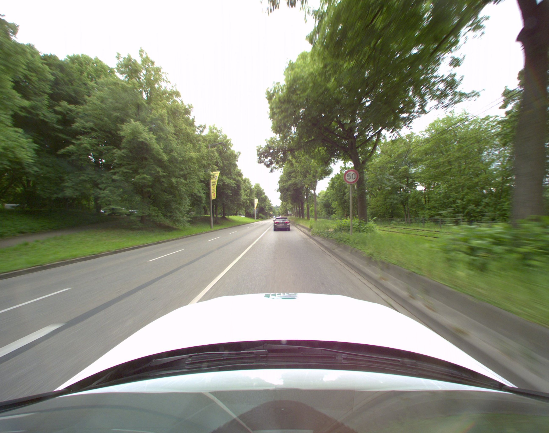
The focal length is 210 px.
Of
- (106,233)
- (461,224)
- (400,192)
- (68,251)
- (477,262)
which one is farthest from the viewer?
(400,192)

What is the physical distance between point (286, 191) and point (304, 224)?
12.2m

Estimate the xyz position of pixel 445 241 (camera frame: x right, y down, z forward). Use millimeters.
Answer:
(3592, 549, 4400)

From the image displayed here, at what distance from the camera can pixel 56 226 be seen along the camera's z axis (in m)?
15.9

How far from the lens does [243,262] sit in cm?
687

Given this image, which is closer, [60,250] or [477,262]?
[477,262]

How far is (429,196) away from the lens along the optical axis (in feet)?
86.0

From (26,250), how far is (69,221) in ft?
40.7

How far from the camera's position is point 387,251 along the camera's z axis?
5.23m

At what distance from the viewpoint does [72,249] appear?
31.4 ft

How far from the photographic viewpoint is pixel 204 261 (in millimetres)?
6988

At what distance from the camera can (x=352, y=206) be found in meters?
54.3

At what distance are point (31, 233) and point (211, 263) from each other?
15.9m

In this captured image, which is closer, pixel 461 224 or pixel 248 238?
pixel 461 224

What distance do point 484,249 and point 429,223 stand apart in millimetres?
23931

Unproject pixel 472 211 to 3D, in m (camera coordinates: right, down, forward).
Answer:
(18.22, -0.38, 19.27)

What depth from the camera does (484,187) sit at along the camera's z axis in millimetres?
19202

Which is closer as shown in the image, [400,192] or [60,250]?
[60,250]

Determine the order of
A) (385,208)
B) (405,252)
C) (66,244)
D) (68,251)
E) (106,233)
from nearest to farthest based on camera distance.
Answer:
(405,252)
(68,251)
(66,244)
(106,233)
(385,208)

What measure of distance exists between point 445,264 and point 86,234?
18.2 meters

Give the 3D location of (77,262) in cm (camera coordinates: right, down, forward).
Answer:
(-771, 179, 788)

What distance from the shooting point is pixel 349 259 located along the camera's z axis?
6.21 metres

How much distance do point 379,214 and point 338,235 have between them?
36.1 metres
